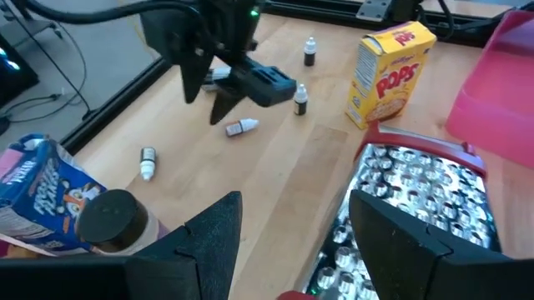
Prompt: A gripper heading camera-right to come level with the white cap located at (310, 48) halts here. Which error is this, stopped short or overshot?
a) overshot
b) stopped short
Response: b) stopped short

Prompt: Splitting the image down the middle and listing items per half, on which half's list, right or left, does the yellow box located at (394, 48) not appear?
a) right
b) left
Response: b) left

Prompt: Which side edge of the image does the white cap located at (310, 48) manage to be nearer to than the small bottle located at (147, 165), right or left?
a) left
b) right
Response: b) right

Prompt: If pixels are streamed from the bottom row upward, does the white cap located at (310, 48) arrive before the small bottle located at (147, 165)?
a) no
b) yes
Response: a) no

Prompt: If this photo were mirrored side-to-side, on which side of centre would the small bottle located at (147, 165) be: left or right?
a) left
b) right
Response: b) right

